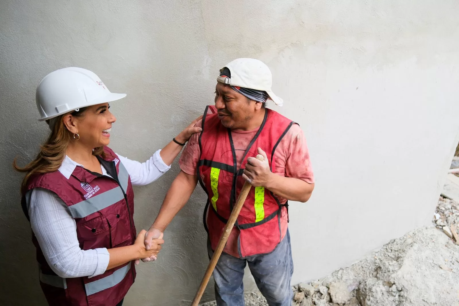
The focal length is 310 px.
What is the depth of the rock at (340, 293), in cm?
304.3
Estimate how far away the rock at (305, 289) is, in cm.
311.1
